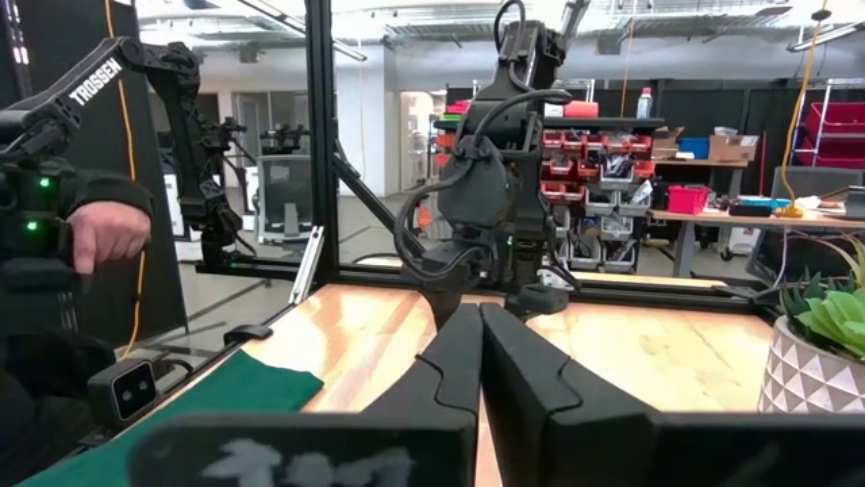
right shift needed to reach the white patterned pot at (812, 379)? yes
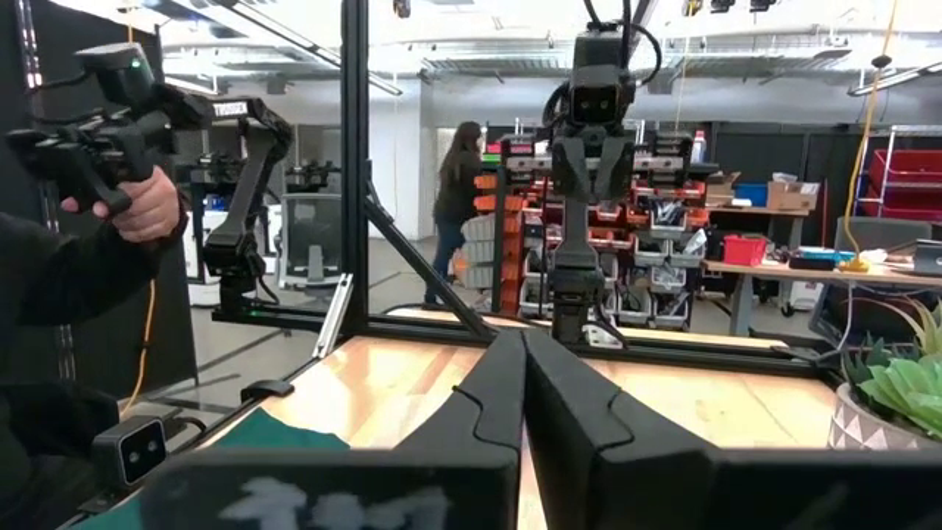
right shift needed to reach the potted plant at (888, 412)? yes
